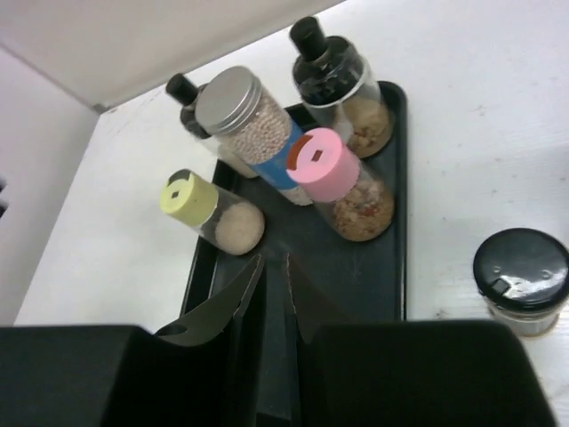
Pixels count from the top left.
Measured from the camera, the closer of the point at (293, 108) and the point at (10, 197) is the point at (293, 108).
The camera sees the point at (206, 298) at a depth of 390 mm.
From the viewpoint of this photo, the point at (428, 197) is 310 mm away.
